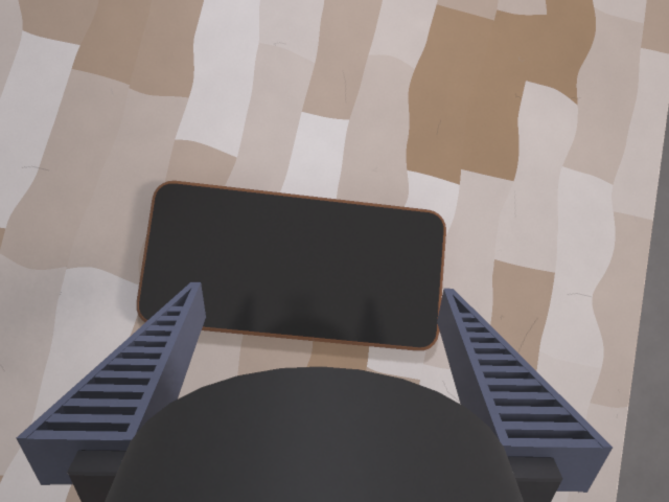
Question: Of the surface at (70, 312) and the surface at (500, 4), which has the smaller depth?
Answer: The surface at (70, 312)

Question: Please tell me the depth of the phone at (296, 265) as seen from the camera. Give it in millimetres. Roughly is fine. Spell it out.
Answer: Two hundred forty millimetres

Question: Please determine how far apart the surface at (212, 344) and the phone at (296, 265) are. Give it in millimetres. Roughly is fine. Spell it out.
Answer: Sixty-one millimetres

Question: How far is the surface at (599, 206) from me, looking through this camera? Give it in millimetres. Roughly is fine. Spell it out.
Answer: Two hundred sixty-five millimetres

Question: Quick one: depth of the surface at (598, 242)? Give it in millimetres. Roughly is fine. Spell it out.
Answer: Two hundred sixty-three millimetres

Question: How far is the surface at (212, 344) from me, looking through this camera? Give it in millimetres. Roughly is fine. Spell it out.
Answer: Two hundred forty millimetres

